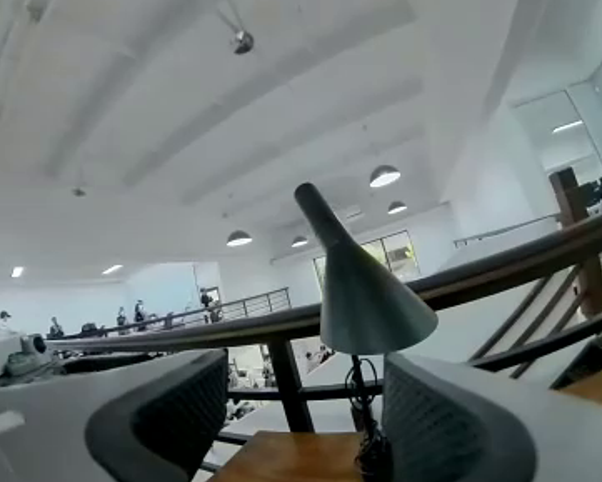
Question: From where this photo was taken, how far away is pixel (275, 2)? (Unit: meters) A rough figure will do. Number only.
Answer: 2.1

Question: I want to know how far pixel (347, 110) is from the camera. (Unit: meters) A rough figure will do. Number only.
Answer: 4.1

Question: What depth does the camera see pixel (102, 246) at? (Unit: meters) A rough figure will do. Number only.
Answer: 5.2

